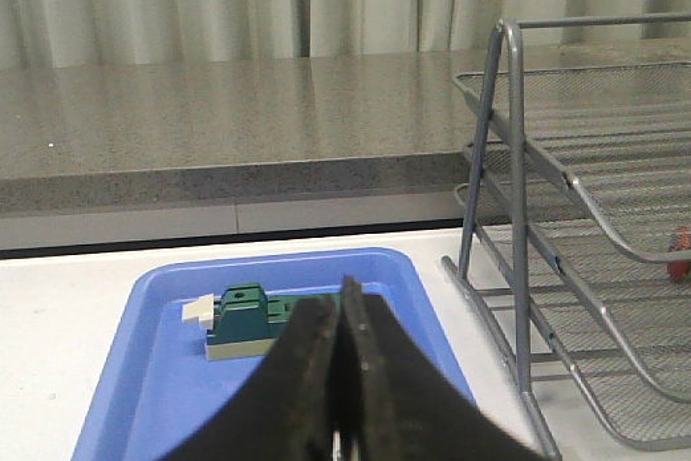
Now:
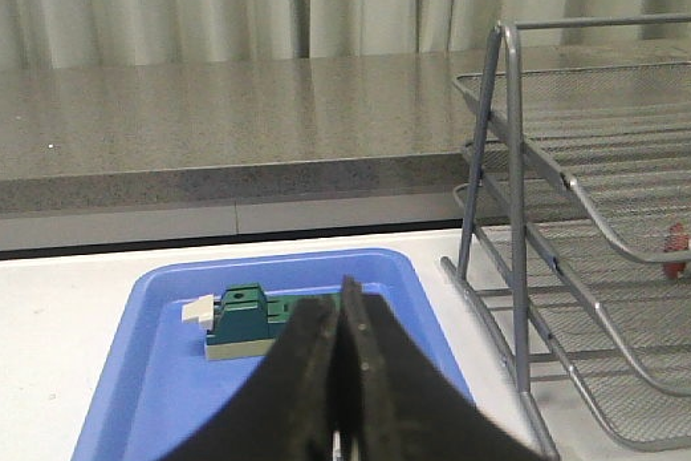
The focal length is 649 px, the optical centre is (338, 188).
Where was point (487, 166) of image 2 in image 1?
[488, 165]
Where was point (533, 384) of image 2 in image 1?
[535, 384]
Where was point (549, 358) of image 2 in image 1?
[551, 357]
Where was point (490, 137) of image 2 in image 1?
[491, 137]
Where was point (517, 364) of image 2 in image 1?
[518, 364]
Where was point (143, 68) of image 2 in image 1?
[144, 67]
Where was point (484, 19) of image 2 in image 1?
[486, 18]
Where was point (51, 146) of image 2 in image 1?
[50, 145]
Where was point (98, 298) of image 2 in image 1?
[99, 297]
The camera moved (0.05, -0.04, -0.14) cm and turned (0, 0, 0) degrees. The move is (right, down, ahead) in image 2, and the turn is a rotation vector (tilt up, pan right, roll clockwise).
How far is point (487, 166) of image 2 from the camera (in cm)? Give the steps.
In image 1: (488, 165)
Lens distortion: small
Without the rotation = (488, 165) rotated by (0, 0, 0) degrees = (488, 165)
Shift in x = 488 - 487 = 1 px, too small to triangulate
Depth by eye: about 56.3 cm
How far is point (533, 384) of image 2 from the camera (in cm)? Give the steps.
In image 1: (535, 384)
Lens distortion: small
Without the rotation = (535, 384) rotated by (0, 0, 0) degrees = (535, 384)
Shift in x = 535 - 533 = 2 px, too small to triangulate
Depth by eye: about 50.6 cm
